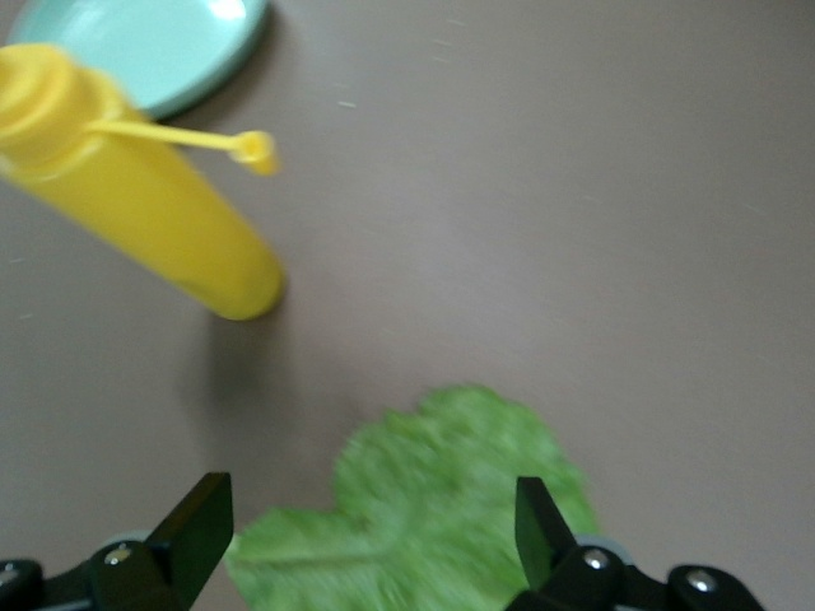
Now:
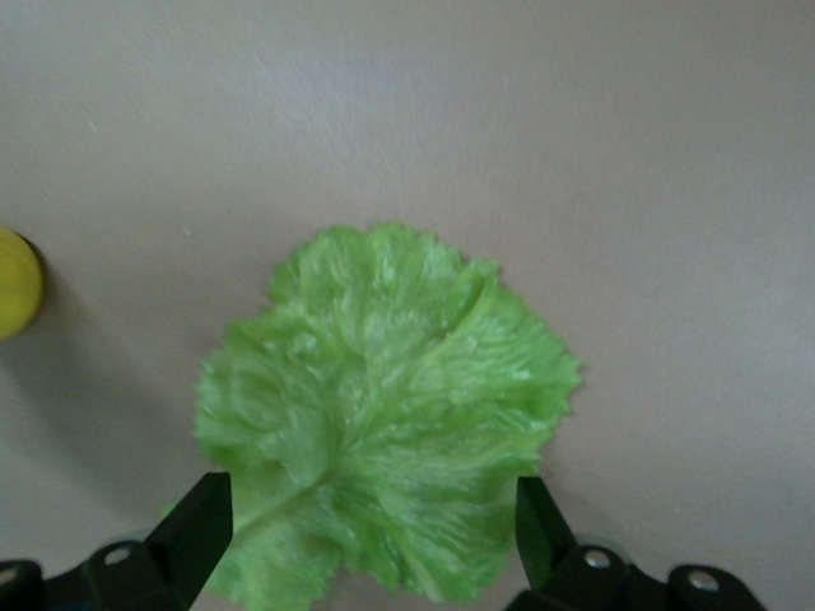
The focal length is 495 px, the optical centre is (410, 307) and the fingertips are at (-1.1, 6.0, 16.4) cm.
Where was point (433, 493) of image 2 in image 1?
out of view
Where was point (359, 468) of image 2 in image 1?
[413, 564]
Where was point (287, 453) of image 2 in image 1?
[377, 520]
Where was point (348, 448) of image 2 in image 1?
[408, 542]
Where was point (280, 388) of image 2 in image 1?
[399, 474]
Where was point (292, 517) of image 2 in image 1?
[340, 572]
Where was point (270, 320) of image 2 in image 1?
[408, 422]
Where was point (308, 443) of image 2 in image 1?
[395, 522]
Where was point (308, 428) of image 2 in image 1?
[399, 512]
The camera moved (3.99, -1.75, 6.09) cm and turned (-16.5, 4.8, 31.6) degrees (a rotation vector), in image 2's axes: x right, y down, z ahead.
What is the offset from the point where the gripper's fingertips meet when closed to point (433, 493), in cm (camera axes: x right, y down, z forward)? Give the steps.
Match in image 1: out of view, so can't triangulate
Estimated depth: about 15.2 cm
Right of the camera = (x - centre x) * depth / focal length = (433 - 410) * 15.2 / 495 = 0.7 cm
Down from the camera = (y - centre y) * depth / focal length = (493 - 307) * 15.2 / 495 = 5.7 cm
Offset = (right, down, depth) - fingertips = (0.7, 5.7, 15.2) - (-1.1, 6.0, 16.4) = (1.8, -0.3, -1.2) cm
Would the fingertips close on that exact spot? yes
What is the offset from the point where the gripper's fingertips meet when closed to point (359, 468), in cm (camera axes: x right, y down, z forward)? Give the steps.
Match in image 1: (413, 564)
Lens distortion: small
Without the rotation = (413, 564) rotated by (16.5, -4.8, -31.6) degrees = (460, 384)
Shift in x = 460 - 359 = 101 px
Pixels from centre = 460 - 410 = 50 px
Depth = (focal length * move right - pixels from centre * move ahead) / shift = (495 * 3.99 - 50 * 6.09) / 101 = (1975.05 - 304.5) / 101 = 1670.55 / 101 = 16.5 cm
Right of the camera = (x - centre x) * depth / focal length = (359 - 410) * 16.5 / 495 = -1.7 cm
Down from the camera = (y - centre y) * depth / focal length = (468 - 307) * 16.5 / 495 = 5.4 cm
Offset = (right, down, depth) - fingertips = (-1.7, 5.4, 16.5) - (-1.1, 6.0, 16.4) = (-0.6, -0.6, 0.1) cm
Would the fingertips close on that exact spot? yes
